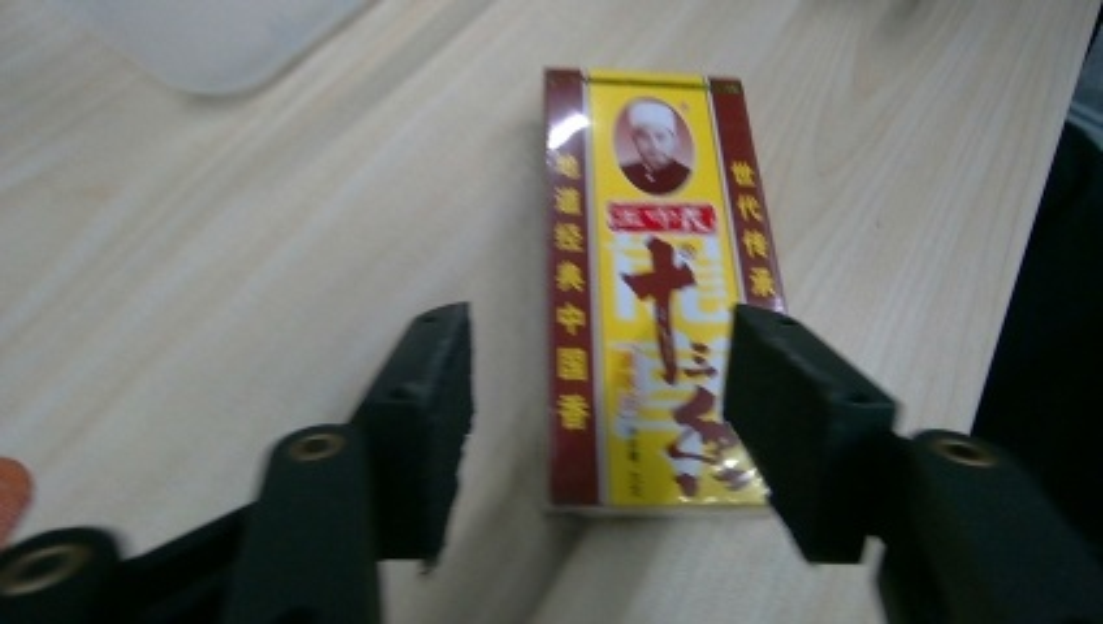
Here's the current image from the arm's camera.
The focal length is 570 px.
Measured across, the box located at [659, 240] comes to 5.8 cm.
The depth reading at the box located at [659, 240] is 14.3 cm.
